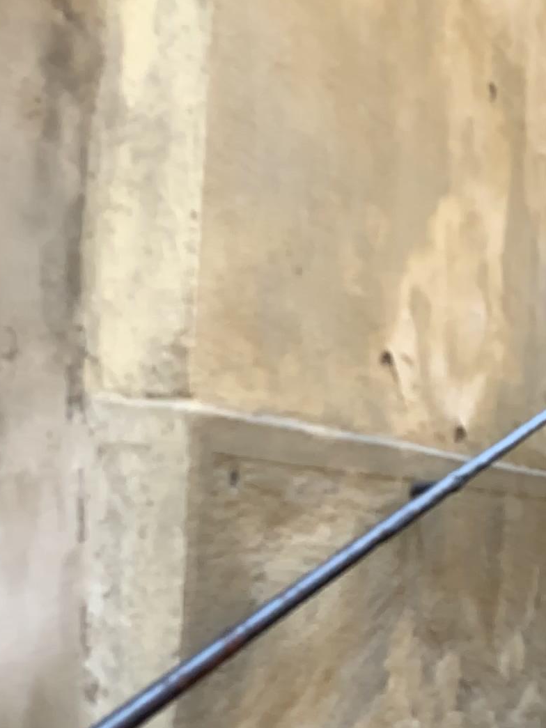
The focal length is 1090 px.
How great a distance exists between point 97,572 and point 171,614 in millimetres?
111

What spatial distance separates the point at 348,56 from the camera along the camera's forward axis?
1.80 meters

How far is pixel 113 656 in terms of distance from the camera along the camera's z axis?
130 cm

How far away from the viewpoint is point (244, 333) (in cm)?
147

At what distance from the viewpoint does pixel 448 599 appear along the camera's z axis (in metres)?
2.05

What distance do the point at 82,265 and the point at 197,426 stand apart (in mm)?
271

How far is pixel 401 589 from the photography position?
1853 mm

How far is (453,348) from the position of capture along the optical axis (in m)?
2.17

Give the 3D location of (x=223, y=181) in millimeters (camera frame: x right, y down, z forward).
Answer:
(-64, -237, 1441)

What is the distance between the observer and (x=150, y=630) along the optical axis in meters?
1.27

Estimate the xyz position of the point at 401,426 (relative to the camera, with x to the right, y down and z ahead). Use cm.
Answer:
(23, 11, 192)

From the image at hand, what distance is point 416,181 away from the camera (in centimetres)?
204

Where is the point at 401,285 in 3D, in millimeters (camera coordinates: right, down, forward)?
(228, -138, 1947)

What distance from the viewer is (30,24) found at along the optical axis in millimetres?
1400
